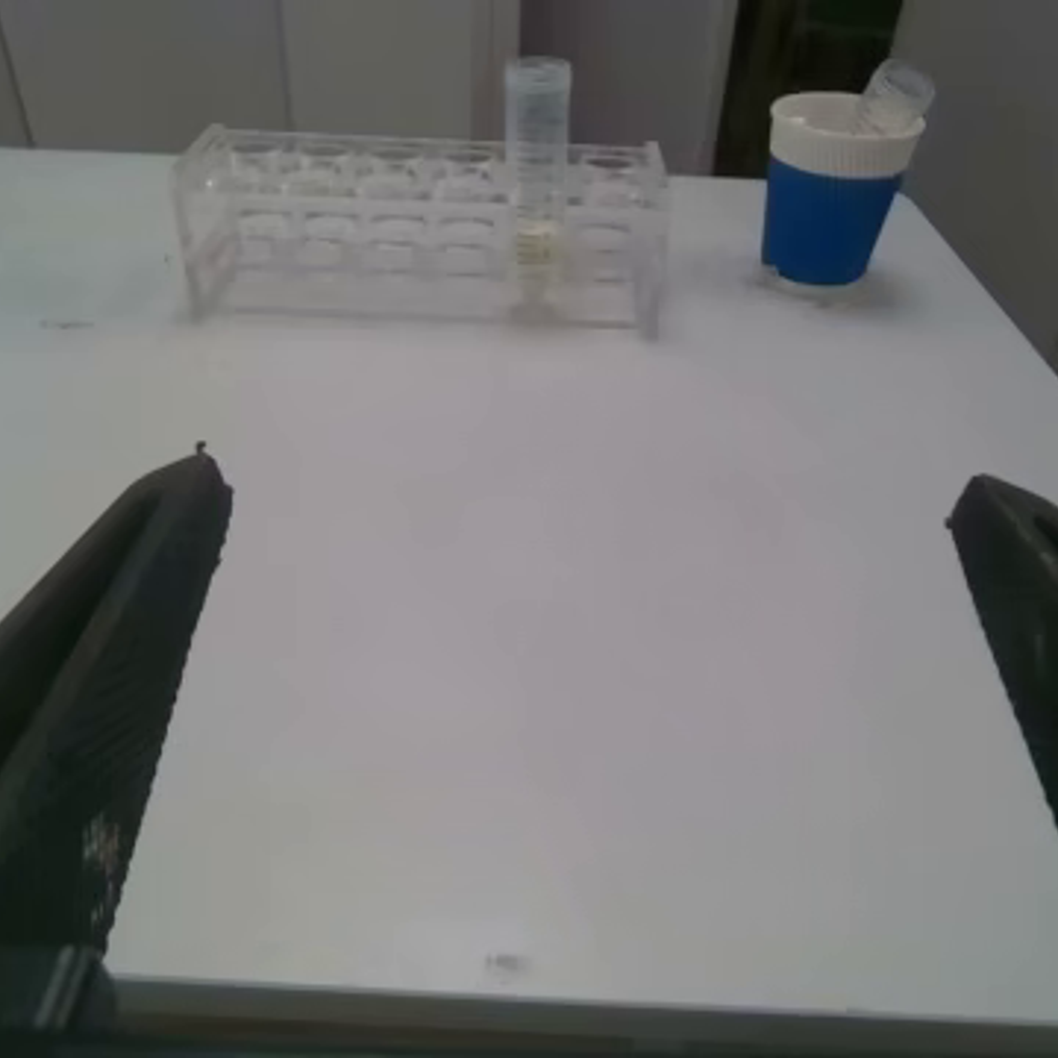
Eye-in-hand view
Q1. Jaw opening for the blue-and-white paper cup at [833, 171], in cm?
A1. Around 6.4 cm

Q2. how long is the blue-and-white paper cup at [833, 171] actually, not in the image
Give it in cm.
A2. Around 10.4 cm

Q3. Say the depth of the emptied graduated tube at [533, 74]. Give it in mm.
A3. Around 428 mm

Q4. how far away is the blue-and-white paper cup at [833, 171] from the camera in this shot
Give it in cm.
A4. Around 47.9 cm

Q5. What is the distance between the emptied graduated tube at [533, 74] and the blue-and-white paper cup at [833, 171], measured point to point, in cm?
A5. Around 16.2 cm

